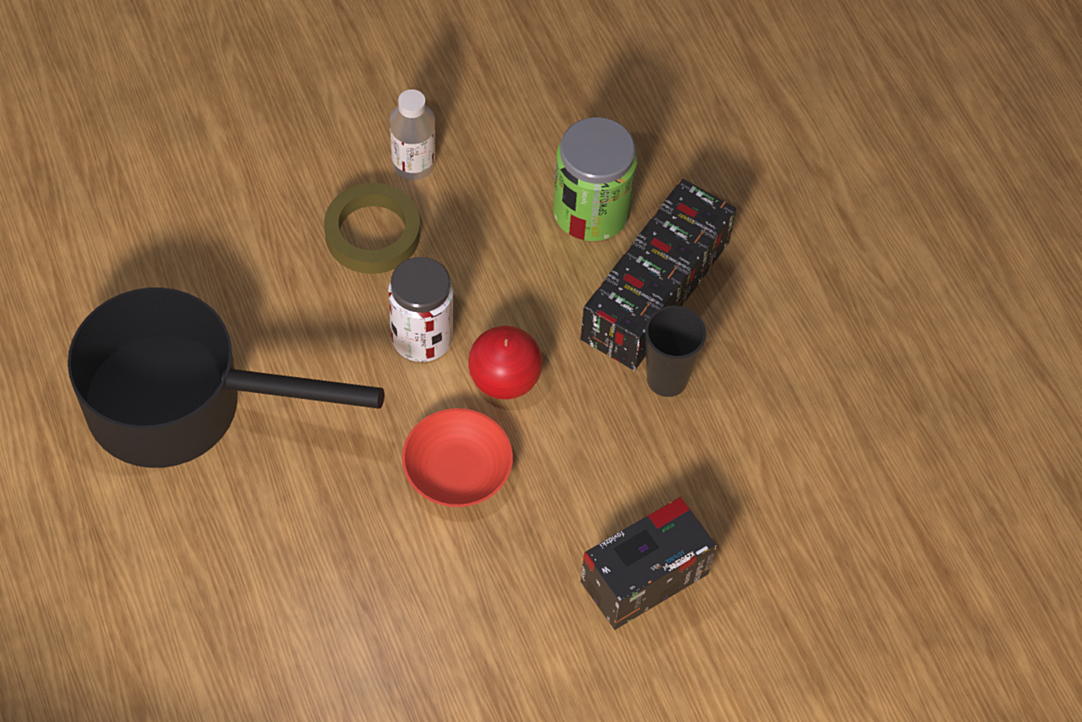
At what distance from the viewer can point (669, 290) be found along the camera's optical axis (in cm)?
223.0

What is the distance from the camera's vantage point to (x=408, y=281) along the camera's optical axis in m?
2.169

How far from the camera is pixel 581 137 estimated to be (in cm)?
225.9

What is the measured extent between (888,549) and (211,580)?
0.709 meters

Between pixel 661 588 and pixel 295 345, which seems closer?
pixel 661 588

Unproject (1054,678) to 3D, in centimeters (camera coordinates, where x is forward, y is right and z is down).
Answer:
(209.8, 52.6, 32.5)

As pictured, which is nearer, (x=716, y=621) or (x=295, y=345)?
(x=716, y=621)

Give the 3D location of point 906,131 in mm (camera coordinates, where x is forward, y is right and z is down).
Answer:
(2438, 435, -273)

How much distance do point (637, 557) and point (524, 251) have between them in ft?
1.427

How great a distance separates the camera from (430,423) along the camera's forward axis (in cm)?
219.4

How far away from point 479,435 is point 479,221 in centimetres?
28.3

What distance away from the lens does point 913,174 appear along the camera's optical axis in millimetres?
2407

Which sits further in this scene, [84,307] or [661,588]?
[84,307]

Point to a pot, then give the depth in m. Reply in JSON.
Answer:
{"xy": [172, 378], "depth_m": 2.231}

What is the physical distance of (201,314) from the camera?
219.6 cm

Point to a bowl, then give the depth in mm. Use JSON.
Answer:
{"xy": [457, 457], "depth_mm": 2195}

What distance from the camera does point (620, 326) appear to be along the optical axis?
2.205 m

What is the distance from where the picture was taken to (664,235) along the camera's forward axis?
2265 millimetres

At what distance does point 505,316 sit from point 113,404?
43.9 cm
